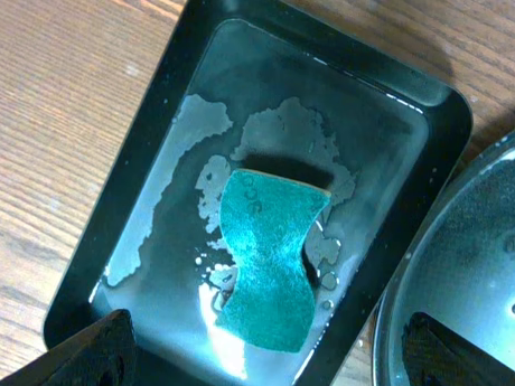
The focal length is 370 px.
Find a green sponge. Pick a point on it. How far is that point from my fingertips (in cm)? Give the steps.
Where the fingertips would meet: pixel (266, 330), depth ≈ 9.5 cm
Green sponge: pixel (272, 206), depth ≈ 23.3 cm
Forward = object depth - fingertip depth = 23.3 - 9.5 = 13.8 cm
Right of the fingertips ≈ 0.2 cm
Down from the fingertips ≈ -3.1 cm
Total distance = sqrt(forward^2 + right^2 + down^2) = sqrt(13.8^2 + 0.2^2 + (-3.1)^2) = 14.1 cm
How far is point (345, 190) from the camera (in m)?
0.262
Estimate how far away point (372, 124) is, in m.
0.257
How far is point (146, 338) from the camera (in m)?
0.278
